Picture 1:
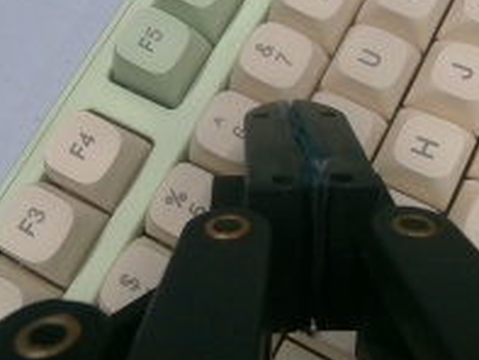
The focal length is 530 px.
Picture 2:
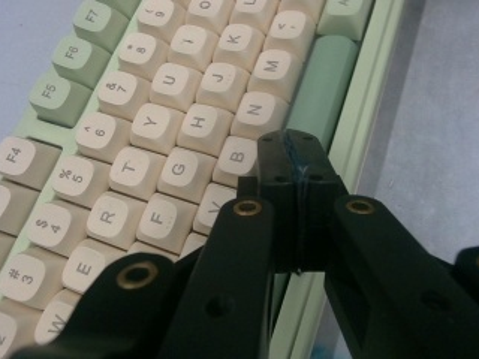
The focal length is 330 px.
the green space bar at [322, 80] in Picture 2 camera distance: 11.5cm
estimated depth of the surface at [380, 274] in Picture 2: 5.5cm
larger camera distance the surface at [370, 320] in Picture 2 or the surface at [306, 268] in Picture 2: The surface at [306, 268] in Picture 2
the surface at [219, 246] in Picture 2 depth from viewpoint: 6.6cm
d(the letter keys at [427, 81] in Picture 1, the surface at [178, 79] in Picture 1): 5.5cm
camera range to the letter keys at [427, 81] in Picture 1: 11.2cm
